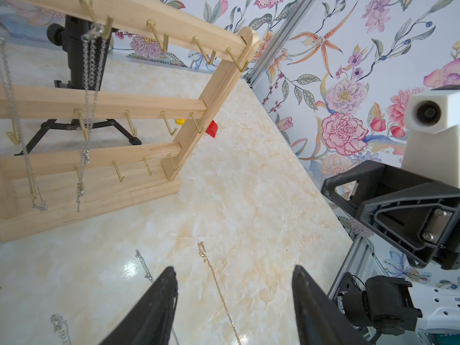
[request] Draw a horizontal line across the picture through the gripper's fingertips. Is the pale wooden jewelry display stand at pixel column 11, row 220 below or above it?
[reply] The pale wooden jewelry display stand at pixel column 11, row 220 appears above the gripper's fingertips in the picture.
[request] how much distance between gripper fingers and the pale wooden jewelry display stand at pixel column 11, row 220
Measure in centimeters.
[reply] My estimate: 30.0 centimeters.
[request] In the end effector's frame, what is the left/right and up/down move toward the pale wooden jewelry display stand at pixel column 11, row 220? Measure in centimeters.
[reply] It's 26.8 centimeters left and 6.9 centimeters down in the gripper's frame.
